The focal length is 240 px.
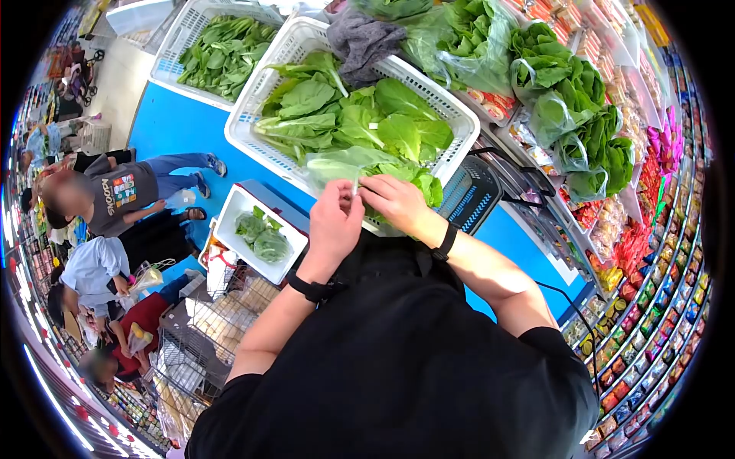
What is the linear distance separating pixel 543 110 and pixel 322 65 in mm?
652

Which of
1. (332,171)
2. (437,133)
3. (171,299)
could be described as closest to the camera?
(332,171)

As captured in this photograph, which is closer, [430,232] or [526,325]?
[526,325]

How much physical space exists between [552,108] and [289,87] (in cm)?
73.2

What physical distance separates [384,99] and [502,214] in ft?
4.559

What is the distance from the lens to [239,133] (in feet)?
2.003

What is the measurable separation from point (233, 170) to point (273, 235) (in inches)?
23.15

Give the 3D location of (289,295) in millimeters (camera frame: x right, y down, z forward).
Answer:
(-126, 132, 384)

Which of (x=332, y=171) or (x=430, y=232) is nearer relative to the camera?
(x=430, y=232)

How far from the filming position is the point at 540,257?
1.701 metres

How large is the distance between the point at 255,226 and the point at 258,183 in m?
0.284

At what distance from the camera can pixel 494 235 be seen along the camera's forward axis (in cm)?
175.4

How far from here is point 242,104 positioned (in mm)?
551

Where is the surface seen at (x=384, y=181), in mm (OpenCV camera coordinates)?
(42, -70, 427)

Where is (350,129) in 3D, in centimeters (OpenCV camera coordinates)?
(-3.3, -26.5, 65.1)

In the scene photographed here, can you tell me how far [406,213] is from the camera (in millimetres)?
411

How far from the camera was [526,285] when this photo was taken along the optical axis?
0.335 meters

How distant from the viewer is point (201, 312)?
34.58 inches

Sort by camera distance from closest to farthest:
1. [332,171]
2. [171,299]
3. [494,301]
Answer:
[494,301], [332,171], [171,299]

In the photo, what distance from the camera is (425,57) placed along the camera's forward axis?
0.451m

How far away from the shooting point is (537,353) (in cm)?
18.8

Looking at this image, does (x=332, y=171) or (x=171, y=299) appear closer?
(x=332, y=171)

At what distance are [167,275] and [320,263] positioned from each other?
245.6 cm
